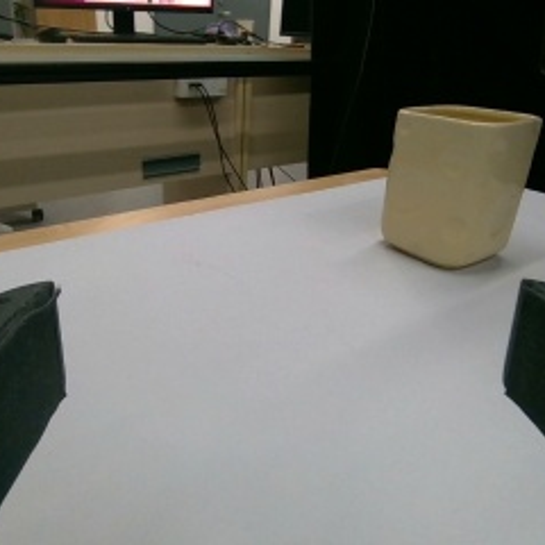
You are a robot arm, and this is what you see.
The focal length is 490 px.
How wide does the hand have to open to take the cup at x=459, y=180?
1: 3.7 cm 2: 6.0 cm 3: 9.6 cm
3
